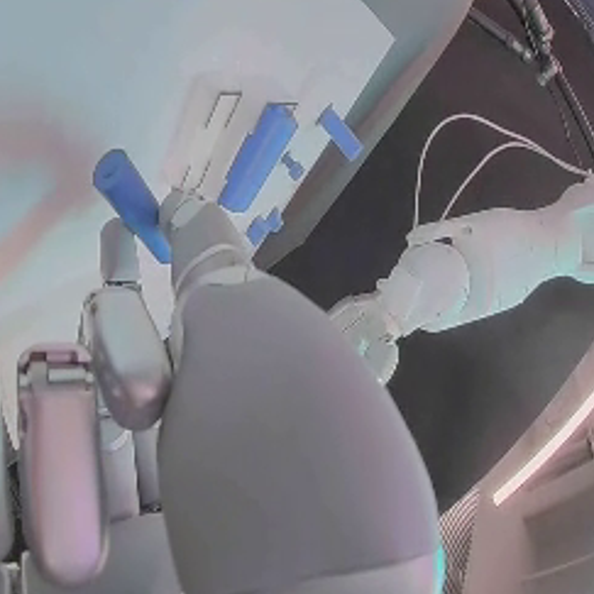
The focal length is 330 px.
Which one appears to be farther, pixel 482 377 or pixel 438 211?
pixel 482 377

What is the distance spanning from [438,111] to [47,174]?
0.794m

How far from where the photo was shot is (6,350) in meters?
0.140

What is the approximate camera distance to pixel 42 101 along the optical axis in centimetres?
7.9

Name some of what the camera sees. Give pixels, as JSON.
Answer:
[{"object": "small blue peg", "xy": [130, 184]}]

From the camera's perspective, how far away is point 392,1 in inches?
10.17

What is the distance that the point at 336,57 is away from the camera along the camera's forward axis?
245mm

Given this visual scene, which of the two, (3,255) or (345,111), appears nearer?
(3,255)

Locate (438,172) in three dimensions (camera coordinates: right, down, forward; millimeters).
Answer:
(337, -225, 738)

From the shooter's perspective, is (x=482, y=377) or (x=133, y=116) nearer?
(x=133, y=116)

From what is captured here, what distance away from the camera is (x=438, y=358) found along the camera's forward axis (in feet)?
3.167

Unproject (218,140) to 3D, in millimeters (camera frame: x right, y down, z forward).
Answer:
(-39, -68, 168)

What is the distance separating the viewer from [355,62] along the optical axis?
0.285m

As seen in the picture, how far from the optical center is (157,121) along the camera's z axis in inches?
5.35

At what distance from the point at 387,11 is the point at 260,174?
197 mm

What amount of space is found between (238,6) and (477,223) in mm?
415

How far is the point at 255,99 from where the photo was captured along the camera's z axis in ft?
0.545

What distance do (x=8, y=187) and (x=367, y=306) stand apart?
1.324 ft
